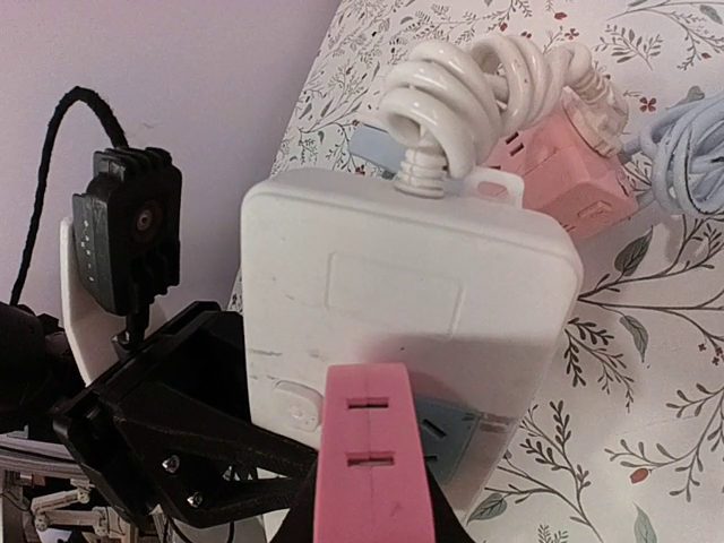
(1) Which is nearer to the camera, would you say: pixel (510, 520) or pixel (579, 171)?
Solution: pixel (579, 171)
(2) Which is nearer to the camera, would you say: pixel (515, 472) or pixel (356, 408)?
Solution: pixel (356, 408)
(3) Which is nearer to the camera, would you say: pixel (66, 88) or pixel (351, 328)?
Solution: pixel (351, 328)
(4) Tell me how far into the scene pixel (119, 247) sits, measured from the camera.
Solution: 0.104 m
